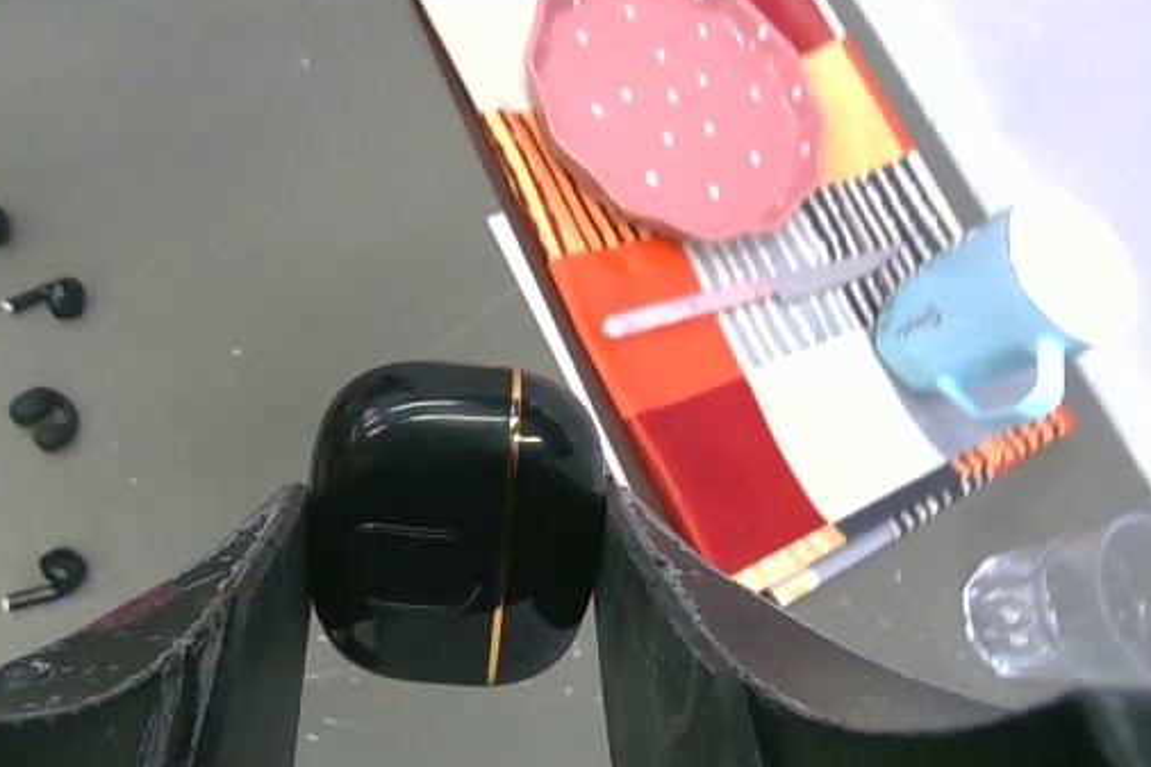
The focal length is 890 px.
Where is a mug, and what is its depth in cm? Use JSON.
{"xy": [1040, 285], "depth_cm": 43.4}
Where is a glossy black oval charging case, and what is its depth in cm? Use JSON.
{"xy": [453, 533], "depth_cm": 12.7}
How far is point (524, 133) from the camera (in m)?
0.492
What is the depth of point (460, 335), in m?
0.446
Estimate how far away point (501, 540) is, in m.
0.128
